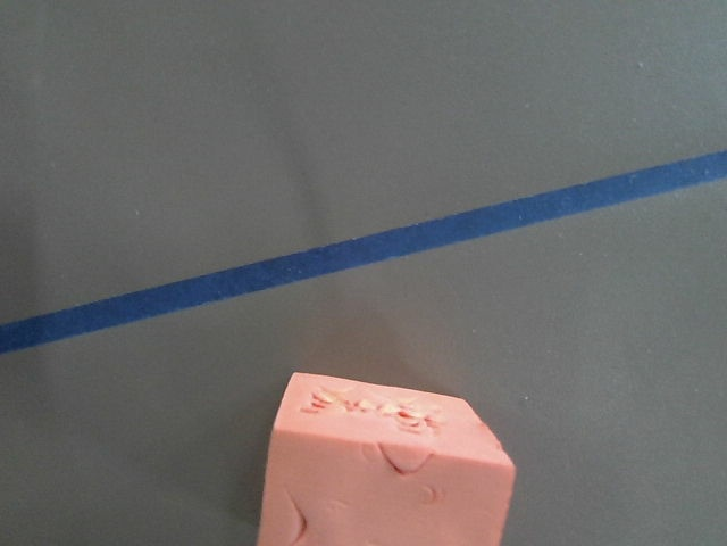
[INFO] deeper object, the surface at column 417, row 507 vs the surface at column 383, row 258: The surface at column 383, row 258.
[INFO] distance camera to the surface at column 67, row 514: 183 millimeters.
[INFO] the surface at column 602, row 50 distance from viewpoint: 183 millimeters.
[INFO] sensor-to-surface at column 319, row 424 distance: 133 millimeters.
[INFO] range to the surface at column 319, row 296: 184 millimeters.
[INFO] sensor-to-surface at column 558, row 229 distance: 186 millimeters.
[INFO] est. distance the surface at column 319, row 296 to the surface at column 319, row 424: 60 millimeters.
